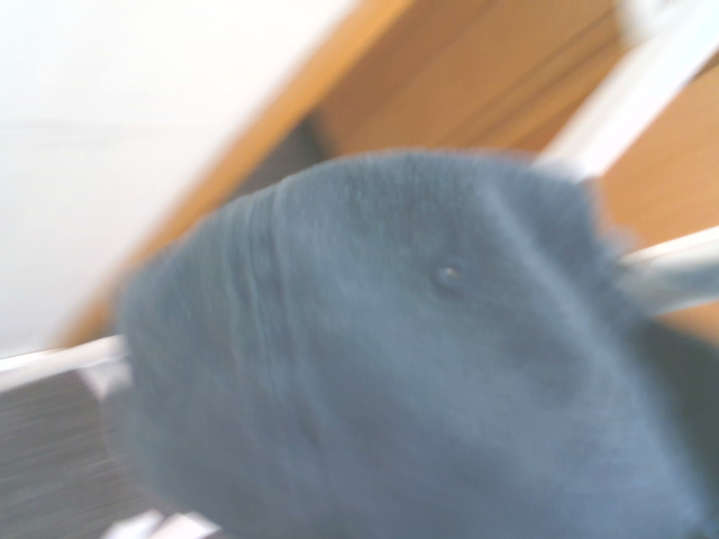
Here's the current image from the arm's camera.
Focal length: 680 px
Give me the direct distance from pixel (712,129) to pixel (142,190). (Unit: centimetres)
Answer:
Roughly 110.1 cm.
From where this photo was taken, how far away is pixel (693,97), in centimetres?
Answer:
Roughly 136.2 cm.
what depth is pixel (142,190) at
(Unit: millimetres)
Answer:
Roughly 888 mm.
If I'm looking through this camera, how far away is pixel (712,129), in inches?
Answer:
Roughly 53.4 in.
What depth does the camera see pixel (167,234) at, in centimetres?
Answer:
Roughly 104.9 cm.
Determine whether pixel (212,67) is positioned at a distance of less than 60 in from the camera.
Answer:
Yes.
